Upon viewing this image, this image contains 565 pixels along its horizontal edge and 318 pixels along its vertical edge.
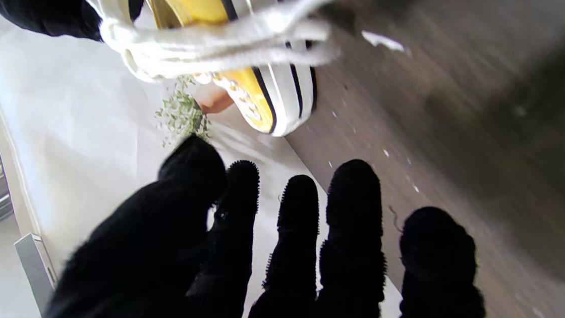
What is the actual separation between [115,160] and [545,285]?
68.4 cm

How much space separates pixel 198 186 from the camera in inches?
2.81

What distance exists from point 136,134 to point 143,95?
8.9 cm

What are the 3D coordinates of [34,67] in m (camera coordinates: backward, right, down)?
(-0.675, -0.615, -0.227)

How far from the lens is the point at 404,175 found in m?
0.14

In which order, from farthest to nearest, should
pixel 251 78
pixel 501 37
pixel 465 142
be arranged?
pixel 251 78 → pixel 465 142 → pixel 501 37

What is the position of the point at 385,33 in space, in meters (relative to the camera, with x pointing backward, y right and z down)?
(-0.086, 0.031, -0.038)

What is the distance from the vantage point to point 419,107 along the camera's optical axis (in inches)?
3.69

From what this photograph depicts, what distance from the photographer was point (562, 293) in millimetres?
85

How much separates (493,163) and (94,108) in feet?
2.48

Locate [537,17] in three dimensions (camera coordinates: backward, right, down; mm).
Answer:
(-48, 44, -24)

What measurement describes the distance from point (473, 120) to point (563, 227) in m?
0.04

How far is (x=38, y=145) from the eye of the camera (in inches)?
24.59

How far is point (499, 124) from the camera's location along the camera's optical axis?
68mm

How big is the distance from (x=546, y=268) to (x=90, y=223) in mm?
691

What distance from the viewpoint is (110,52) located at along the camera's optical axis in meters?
0.66

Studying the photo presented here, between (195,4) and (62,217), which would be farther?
(62,217)

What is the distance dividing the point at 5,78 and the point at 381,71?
945mm

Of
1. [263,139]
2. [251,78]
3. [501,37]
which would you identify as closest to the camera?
[501,37]

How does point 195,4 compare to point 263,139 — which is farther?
point 263,139

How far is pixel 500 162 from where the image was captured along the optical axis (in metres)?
0.08

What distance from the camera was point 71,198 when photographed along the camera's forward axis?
1.921 ft
